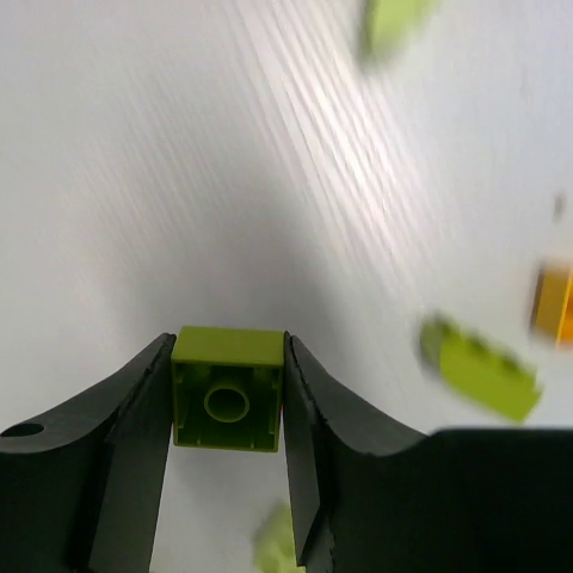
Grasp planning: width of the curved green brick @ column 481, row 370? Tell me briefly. The estimated width of the curved green brick @ column 481, row 370 is 0.9 in.
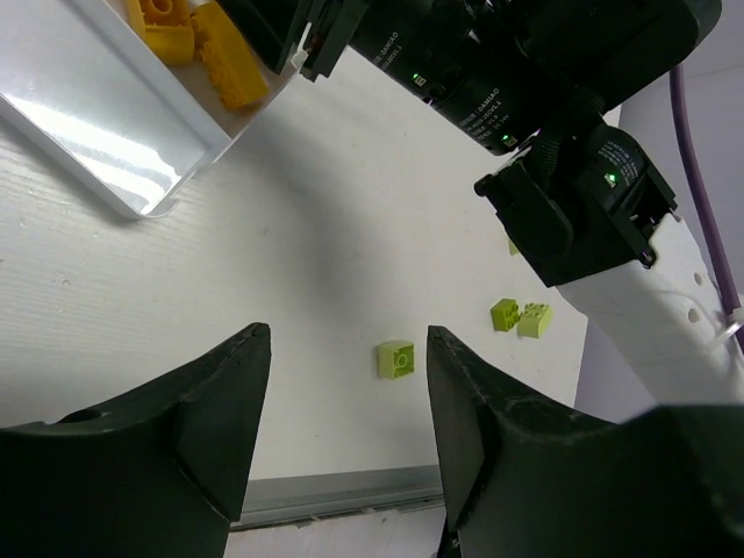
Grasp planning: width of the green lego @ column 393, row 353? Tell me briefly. The estimated width of the green lego @ column 393, row 353 is 1.5 in.
